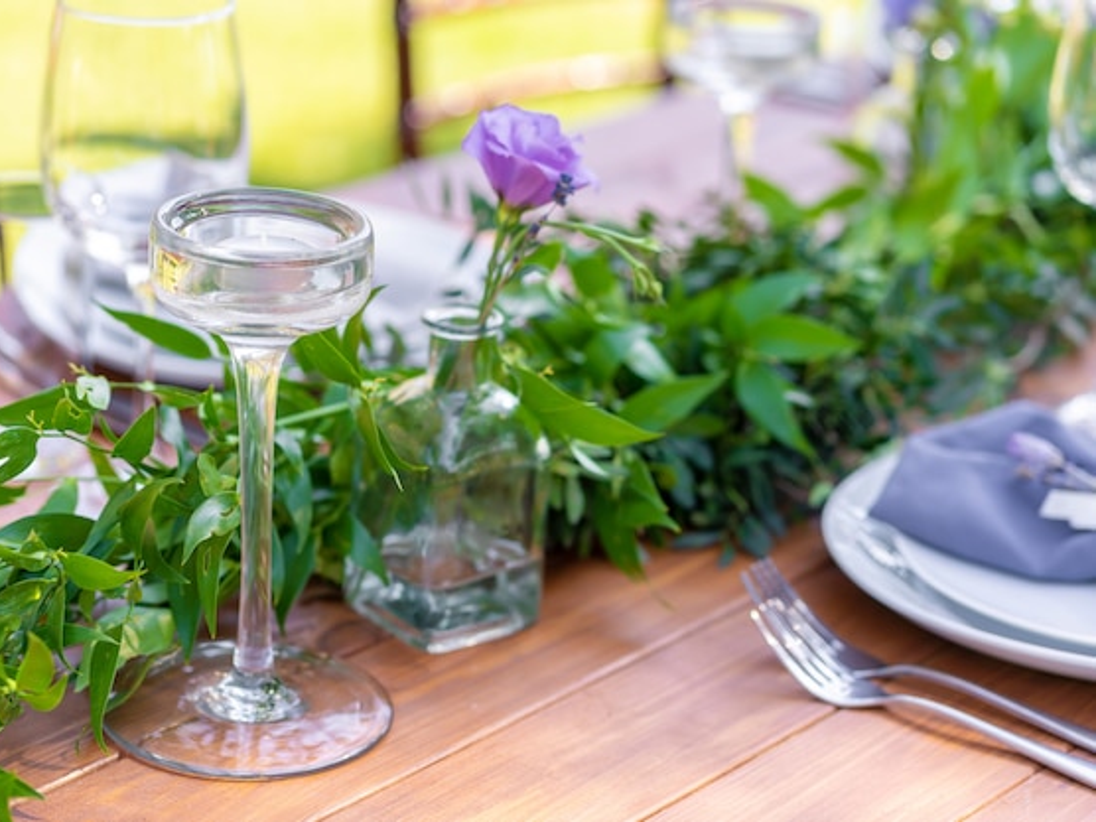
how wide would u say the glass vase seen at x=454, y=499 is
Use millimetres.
Roughly 70 mm

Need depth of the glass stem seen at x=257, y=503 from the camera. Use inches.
Roughly 37.9 in

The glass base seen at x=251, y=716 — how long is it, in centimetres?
Roughly 10.0 cm

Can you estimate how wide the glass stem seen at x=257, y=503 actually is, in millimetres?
Roughly 11 mm

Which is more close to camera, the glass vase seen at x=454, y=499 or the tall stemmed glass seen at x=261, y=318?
The tall stemmed glass

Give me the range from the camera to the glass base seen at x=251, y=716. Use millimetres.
Roughly 990 mm

